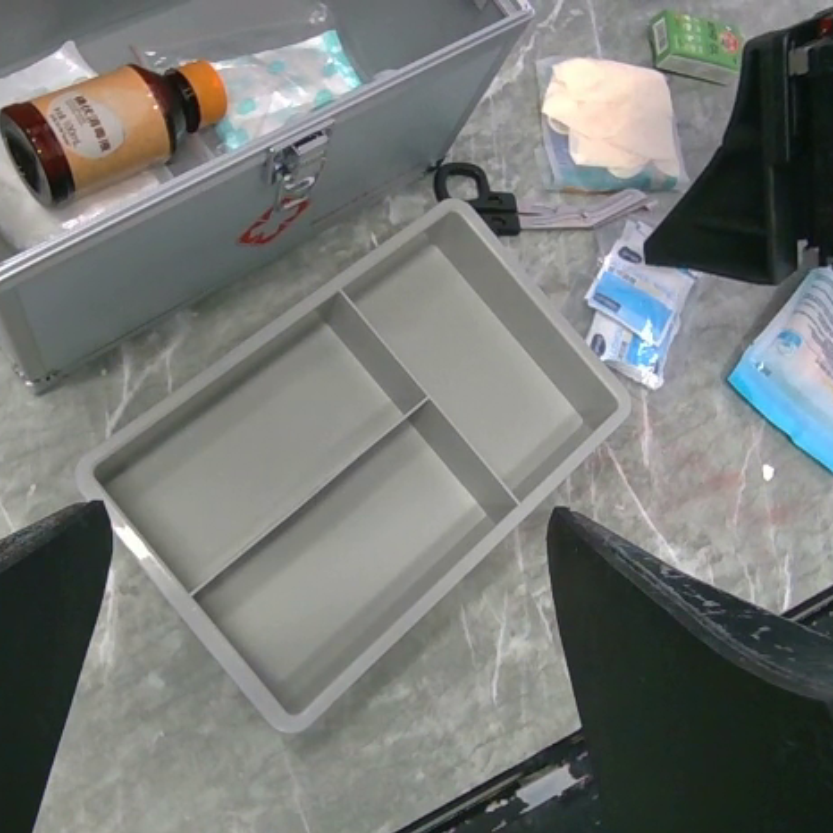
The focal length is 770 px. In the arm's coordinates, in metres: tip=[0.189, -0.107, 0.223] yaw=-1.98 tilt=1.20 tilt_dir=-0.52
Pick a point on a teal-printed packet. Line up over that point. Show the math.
Teal-printed packet: at (808, 376)
Spot straight below the gripper: (217, 607)
Offset right in the image ≈ 0.339 m
Offset up in the image ≈ 0.143 m
Image right, in the arm's axes = (cos(yaw), sin(yaw)) = (cos(-1.98), sin(-1.98)) = (-0.398, -0.917)
Image up, in the arm's axes = (-sin(yaw), cos(yaw)) = (0.917, -0.398)
Move = offset right · image right + offset up · image up = 0.339 · (-0.398, -0.917) + 0.143 · (0.917, -0.398) = (-0.004, -0.368) m
Goal = tip + move = (0.189, -0.107) + (-0.004, -0.368) = (0.185, -0.475) m
Length of the move = √((-0.004)² + (-0.368)²) = 0.368 m
Lined up to begin with (within 0.02 m)? 0.368 ≥ 0.02, so no
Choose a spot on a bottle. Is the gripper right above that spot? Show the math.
Bottle: at (93, 133)
Spot straight below the gripper: (217, 607)
Offset right in the image ≈ -0.071 m
Offset up in the image ≈ 0.193 m
Image right, in the arm's axes = (cos(yaw), sin(yaw)) = (cos(-1.98), sin(-1.98)) = (-0.398, -0.917)
Image up, in the arm's axes = (-sin(yaw), cos(yaw)) = (0.917, -0.398)
Move = offset right · image right + offset up · image up = -0.071 · (-0.398, -0.917) + 0.193 · (0.917, -0.398) = (0.205, -0.012) m
Goal = tip + move = (0.189, -0.107) + (0.205, -0.012) = (0.394, -0.119) m
Length of the move = √(0.205² + (-0.012)²) = 0.205 m
Lined up (within 0.02 m)? 0.205 ≥ 0.02, so no
